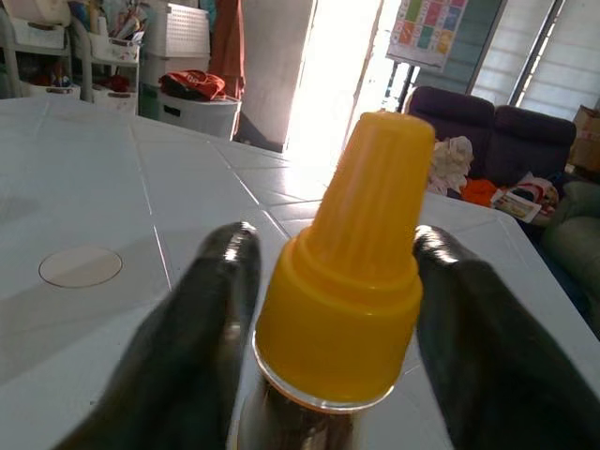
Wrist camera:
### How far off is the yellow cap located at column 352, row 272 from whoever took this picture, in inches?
Around 2.5 inches

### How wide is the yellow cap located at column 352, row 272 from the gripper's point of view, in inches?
Around 0.9 inches

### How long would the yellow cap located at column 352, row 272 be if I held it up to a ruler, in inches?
Around 2.1 inches

